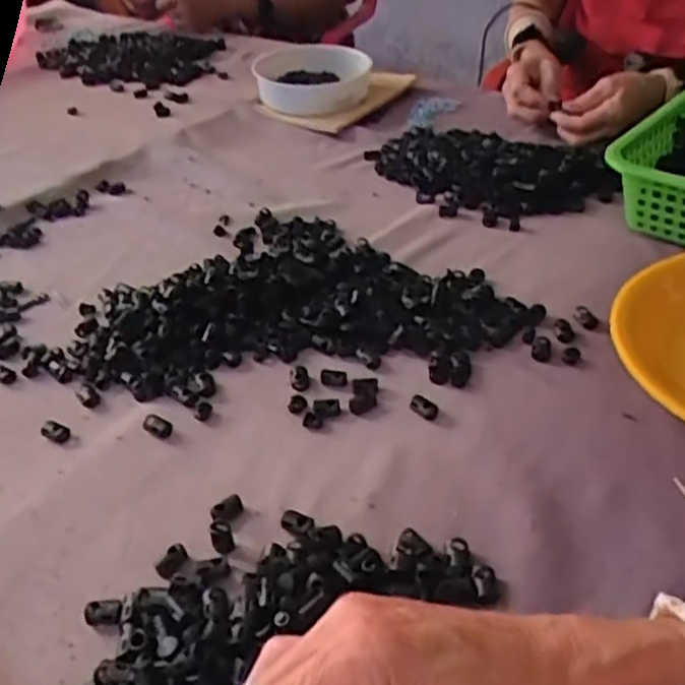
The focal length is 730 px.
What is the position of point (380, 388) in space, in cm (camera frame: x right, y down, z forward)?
(2.9, 3.5, 55.4)

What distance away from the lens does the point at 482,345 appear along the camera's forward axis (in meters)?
0.58

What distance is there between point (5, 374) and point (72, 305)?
0.324 feet

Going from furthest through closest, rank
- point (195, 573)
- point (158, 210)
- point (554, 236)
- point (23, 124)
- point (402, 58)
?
1. point (402, 58)
2. point (23, 124)
3. point (158, 210)
4. point (554, 236)
5. point (195, 573)

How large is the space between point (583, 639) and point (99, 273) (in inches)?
23.11

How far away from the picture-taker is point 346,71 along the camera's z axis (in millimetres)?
1042

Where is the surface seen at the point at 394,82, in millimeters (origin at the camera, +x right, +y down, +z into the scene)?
(74, -367, 1036)

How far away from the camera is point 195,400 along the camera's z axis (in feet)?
1.82

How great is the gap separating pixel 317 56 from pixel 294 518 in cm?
78.3

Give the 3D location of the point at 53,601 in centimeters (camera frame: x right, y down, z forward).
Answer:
(-16.9, 15.1, 42.8)

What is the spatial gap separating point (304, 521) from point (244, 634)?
0.09m

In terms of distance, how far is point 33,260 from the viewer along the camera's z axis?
2.459 feet

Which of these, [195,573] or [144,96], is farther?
[144,96]

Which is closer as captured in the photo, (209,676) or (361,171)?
(209,676)

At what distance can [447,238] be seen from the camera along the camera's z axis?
72.9 centimetres

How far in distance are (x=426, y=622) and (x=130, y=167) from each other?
30.25 inches

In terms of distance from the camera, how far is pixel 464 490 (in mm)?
470

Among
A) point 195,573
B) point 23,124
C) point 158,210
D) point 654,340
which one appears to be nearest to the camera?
point 195,573

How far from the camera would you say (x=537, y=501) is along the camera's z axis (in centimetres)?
45.7

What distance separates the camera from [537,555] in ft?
1.42

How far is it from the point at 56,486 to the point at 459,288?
35.9cm

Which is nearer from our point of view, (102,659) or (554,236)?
(102,659)

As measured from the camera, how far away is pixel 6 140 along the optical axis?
3.096ft
